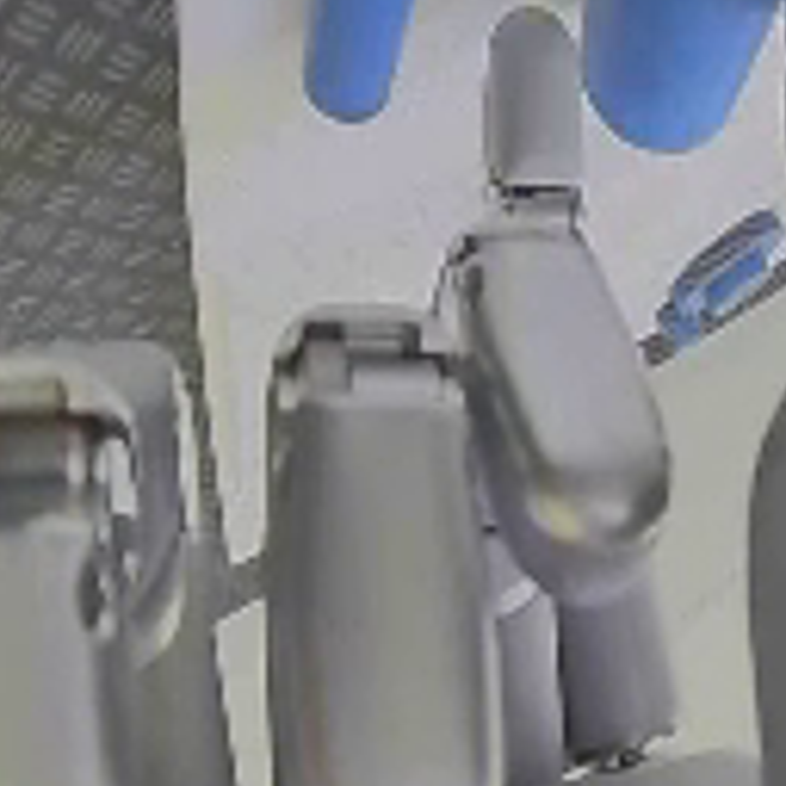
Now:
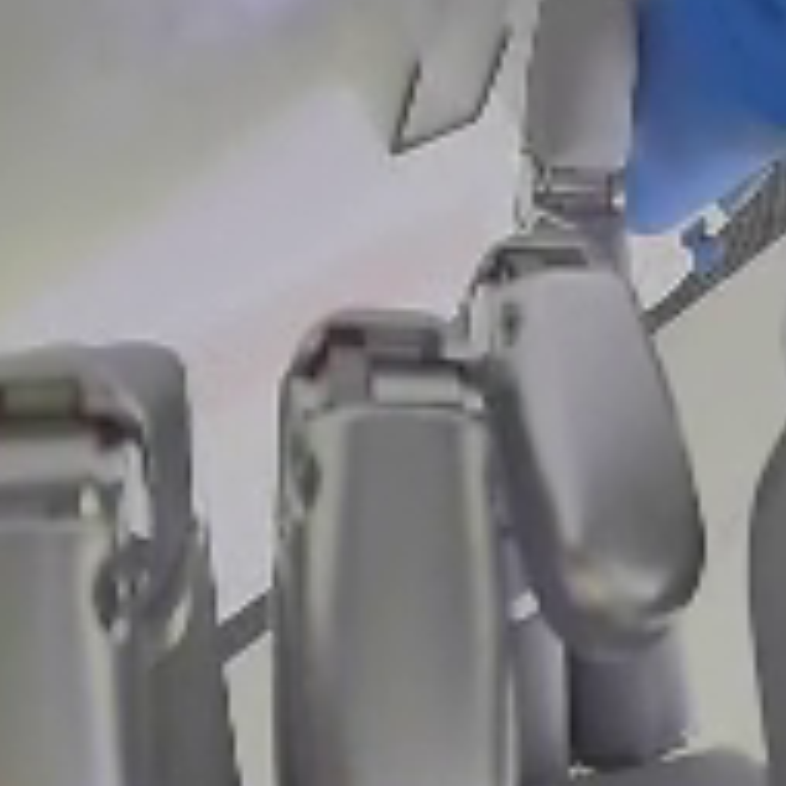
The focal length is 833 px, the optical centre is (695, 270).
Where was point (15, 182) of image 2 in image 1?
out of view
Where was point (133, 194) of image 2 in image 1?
out of view
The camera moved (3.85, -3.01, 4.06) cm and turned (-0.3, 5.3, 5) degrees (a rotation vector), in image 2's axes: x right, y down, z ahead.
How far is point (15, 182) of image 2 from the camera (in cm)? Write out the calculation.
Same point in image 1: out of view, so can't triangulate
Depth by eye ≈ 8.9 cm
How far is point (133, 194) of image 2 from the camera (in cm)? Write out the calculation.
Same point in image 1: out of view, so can't triangulate
Depth by eye ≈ 10.8 cm
